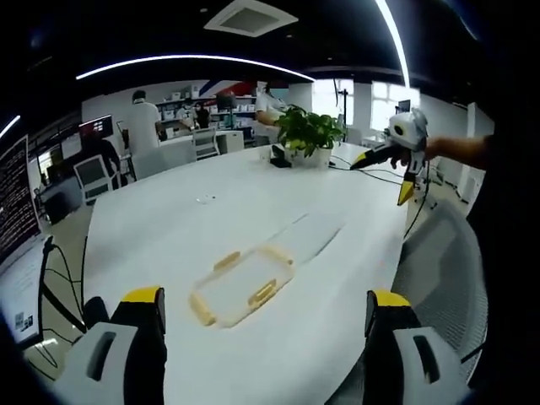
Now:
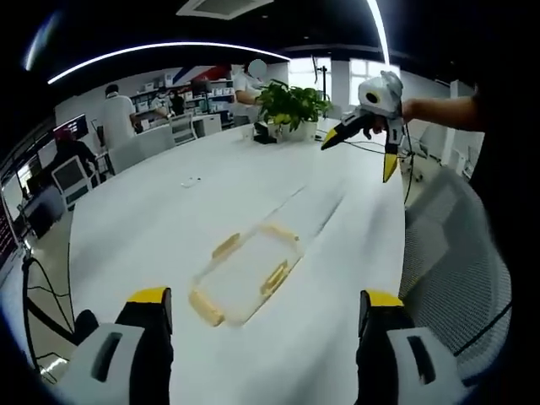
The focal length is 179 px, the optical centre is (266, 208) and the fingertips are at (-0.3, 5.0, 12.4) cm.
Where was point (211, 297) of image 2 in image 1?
[206, 301]
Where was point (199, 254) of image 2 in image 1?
[202, 265]
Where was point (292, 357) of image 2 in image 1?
[276, 364]
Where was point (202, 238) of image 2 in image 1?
[207, 251]
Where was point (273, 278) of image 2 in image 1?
[261, 293]
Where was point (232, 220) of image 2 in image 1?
[236, 239]
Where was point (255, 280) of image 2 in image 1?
[247, 293]
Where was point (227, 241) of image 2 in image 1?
[228, 257]
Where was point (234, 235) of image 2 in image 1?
[234, 253]
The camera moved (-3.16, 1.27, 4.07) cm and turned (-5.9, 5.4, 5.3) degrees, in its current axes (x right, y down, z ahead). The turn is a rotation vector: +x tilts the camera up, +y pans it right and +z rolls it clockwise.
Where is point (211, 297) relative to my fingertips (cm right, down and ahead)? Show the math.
Same point in image 1: (206, 301)
Lens distortion: significant, but it mostly cancels in the depth
Corrected for the turn = (206, 301) rotated by (5.9, -5.4, -5.3) degrees = (198, 287)
Disparity in x = 198 - 211 = -13 px
Pixels from centre = 198 - 266 = -68 px
Depth = (focal length · move right - pixels from centre · move ahead) / disparity = (179 · (-3.16) - (-68) · 4.07) / (-13) = (-565.64 - (-276.76)) / (-13) = -288.88 / (-13) = 22.2 cm
Right of the camera ≈ -7.8 cm
Down from the camera ≈ 12.7 cm
Offset = (right, down, depth) - fingertips = (-7.8, 12.7, 22.2) - (-0.3, 5.0, 12.4) = (-7.5, 7.7, 9.8) cm
Between the fingers? no
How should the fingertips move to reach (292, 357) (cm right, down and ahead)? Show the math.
Same point in image 1: (276, 364)
Lens distortion: too large to triangulate
Estimated depth ≈ 15.7 cm
Right of the camera ≈ 3.1 cm
Down from the camera ≈ 17.8 cm
Offset = (right, down, depth) - fingertips = (3.1, 17.8, 15.7) - (-0.3, 5.0, 12.4) = (3.4, 12.8, 3.3) cm
Between the fingers? no
